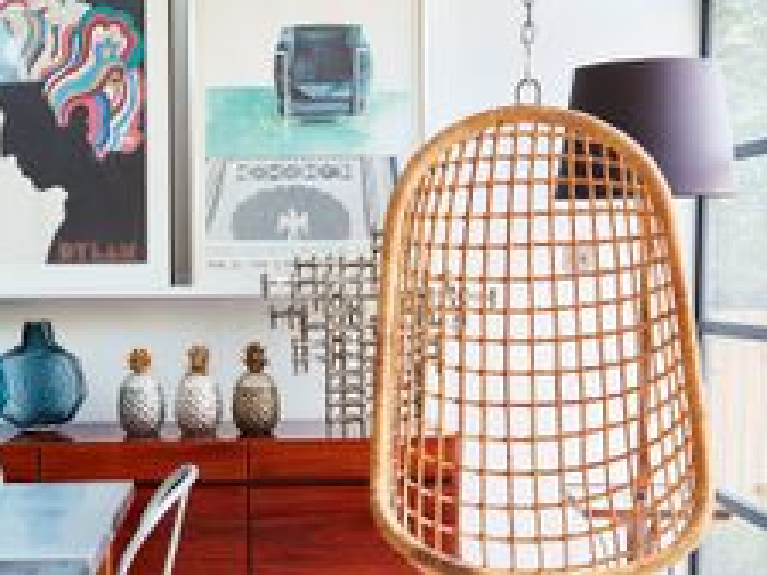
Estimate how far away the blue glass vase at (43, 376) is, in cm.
392.0
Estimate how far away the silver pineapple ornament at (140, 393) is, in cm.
385.1
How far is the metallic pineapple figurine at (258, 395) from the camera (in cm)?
382.6
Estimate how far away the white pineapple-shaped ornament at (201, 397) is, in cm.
384.6
